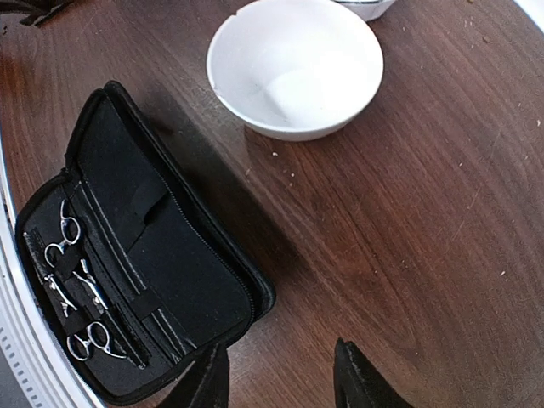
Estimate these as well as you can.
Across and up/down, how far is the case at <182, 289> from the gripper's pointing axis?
It's 6.9 cm left and 4.7 cm down in the gripper's frame.
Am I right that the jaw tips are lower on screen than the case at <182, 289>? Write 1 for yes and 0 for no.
1.
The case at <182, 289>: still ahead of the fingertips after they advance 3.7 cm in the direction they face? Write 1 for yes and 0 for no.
1
